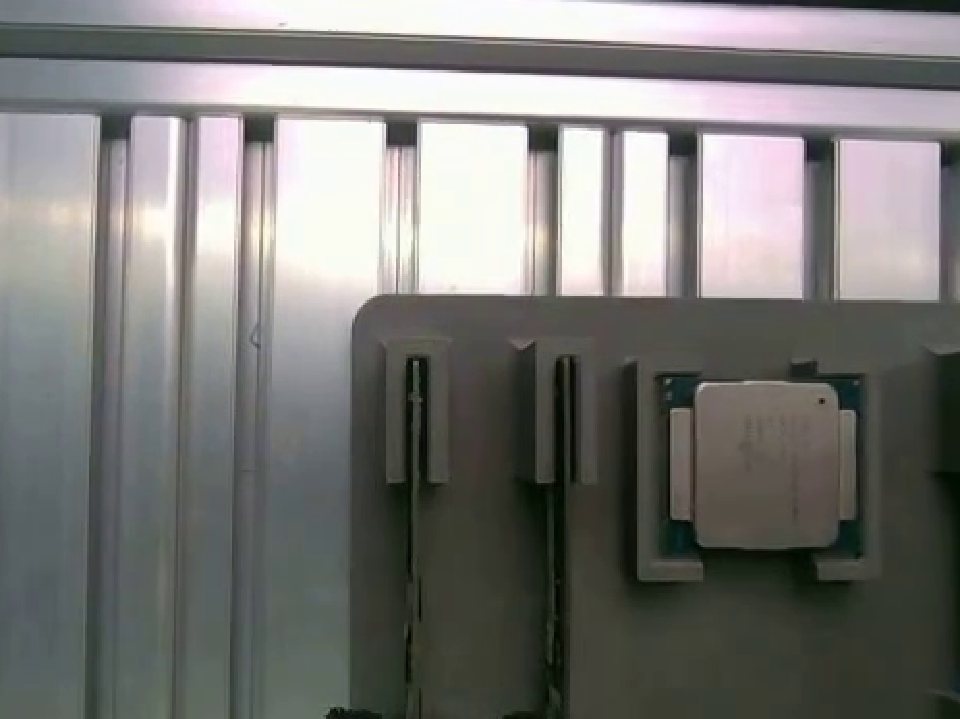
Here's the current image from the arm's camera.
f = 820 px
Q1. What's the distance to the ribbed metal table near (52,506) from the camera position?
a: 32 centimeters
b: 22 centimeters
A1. b

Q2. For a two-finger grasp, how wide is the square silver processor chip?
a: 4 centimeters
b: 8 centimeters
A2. a

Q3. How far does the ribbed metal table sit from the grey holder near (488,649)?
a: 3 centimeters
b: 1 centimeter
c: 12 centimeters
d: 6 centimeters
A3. c

